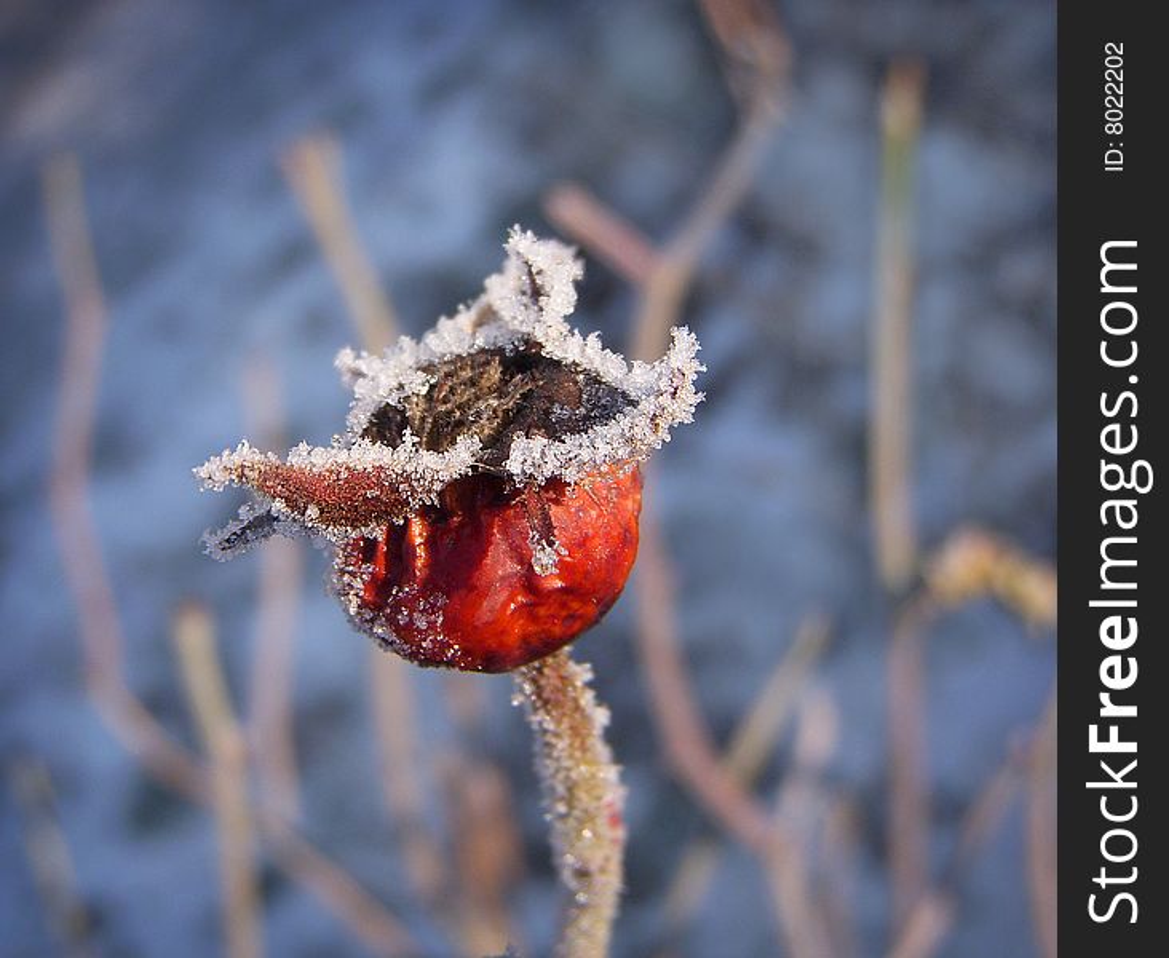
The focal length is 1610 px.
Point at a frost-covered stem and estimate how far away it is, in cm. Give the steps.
Position in the image: (577, 797)
Endpoints: (558, 653), (599, 957)
Apparent size = sqrt((599 - 558)^2 + (957 - 653)^2) = 307 px
Actual size ≈ 2.0 cm
Depth = focal length * actual size / apparent size = 1610 * 2.0 / 307 = 10.5 cm
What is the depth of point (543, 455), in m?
0.09
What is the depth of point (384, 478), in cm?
9.3
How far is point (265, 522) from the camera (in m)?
0.10
